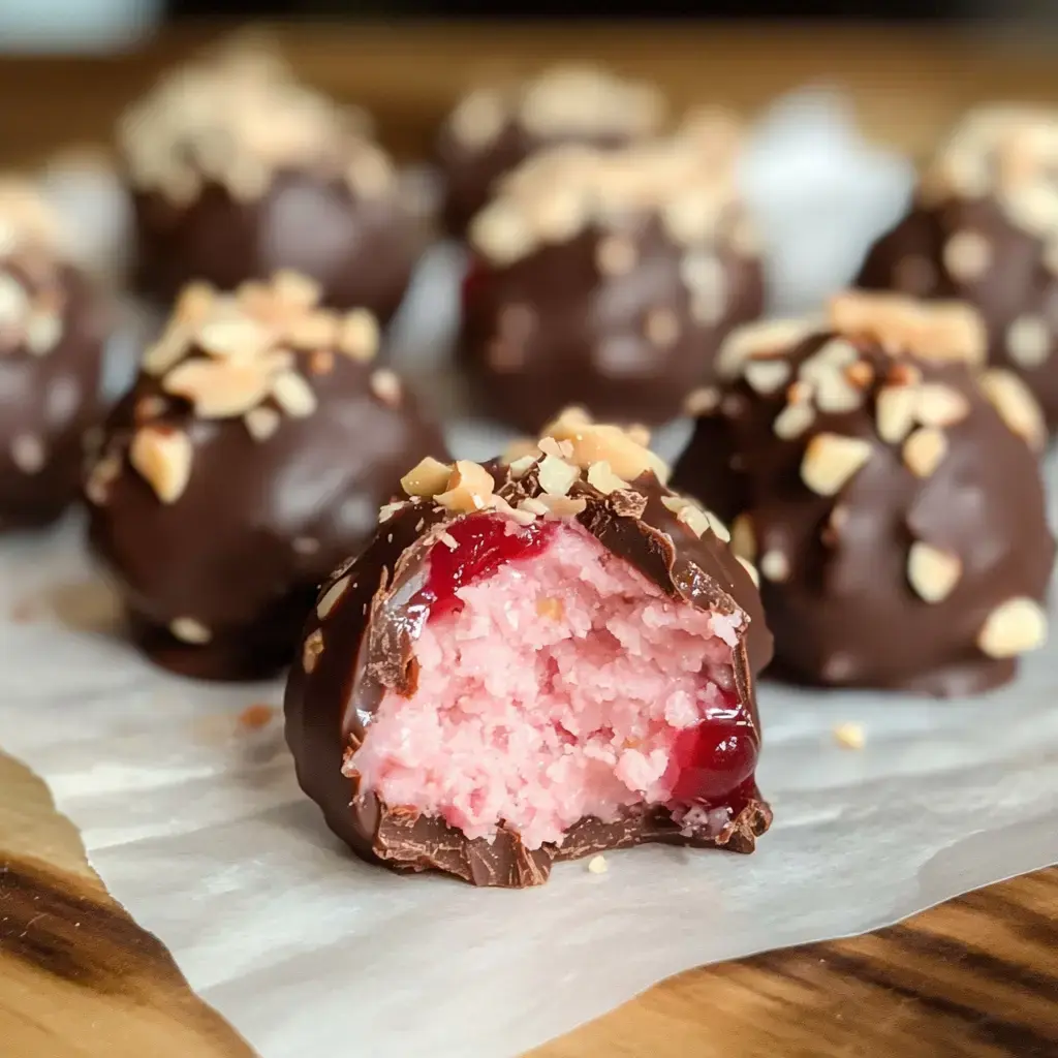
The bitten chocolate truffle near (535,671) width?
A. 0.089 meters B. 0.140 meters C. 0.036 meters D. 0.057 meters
C. 0.036 meters
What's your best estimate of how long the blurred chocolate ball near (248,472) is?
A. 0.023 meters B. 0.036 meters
B. 0.036 meters
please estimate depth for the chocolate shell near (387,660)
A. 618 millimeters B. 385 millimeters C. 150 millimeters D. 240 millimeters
C. 150 millimeters
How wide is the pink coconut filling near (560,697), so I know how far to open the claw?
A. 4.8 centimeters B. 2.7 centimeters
B. 2.7 centimeters
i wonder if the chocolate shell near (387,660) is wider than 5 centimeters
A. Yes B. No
B. No
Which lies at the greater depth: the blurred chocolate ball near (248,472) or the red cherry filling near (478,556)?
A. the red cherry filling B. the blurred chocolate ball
B. the blurred chocolate ball
